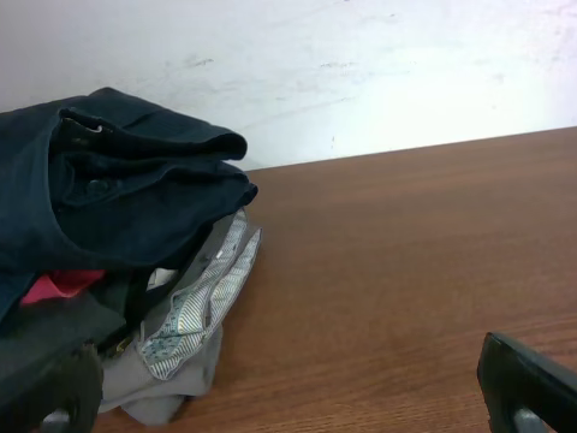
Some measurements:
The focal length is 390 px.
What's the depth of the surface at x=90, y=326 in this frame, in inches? 9.8
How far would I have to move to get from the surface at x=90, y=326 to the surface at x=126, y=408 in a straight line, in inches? 2.2
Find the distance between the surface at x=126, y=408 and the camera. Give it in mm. 248
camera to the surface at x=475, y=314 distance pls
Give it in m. 0.321
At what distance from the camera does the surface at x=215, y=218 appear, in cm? 33.3
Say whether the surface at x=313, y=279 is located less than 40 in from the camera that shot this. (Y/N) Y
